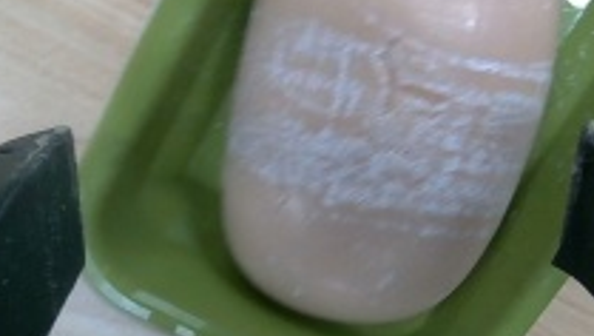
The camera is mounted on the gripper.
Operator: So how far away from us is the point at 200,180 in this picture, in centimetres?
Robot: Around 14.4 centimetres.
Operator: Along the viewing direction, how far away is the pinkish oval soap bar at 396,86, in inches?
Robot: Around 4.2 inches.
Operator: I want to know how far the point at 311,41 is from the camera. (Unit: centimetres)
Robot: I'd estimate 10.6 centimetres.
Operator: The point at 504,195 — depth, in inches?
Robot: 4.6 inches.
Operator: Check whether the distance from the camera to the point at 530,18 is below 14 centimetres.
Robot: Yes.
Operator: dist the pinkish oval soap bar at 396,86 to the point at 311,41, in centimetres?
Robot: Around 1.7 centimetres, point to point.
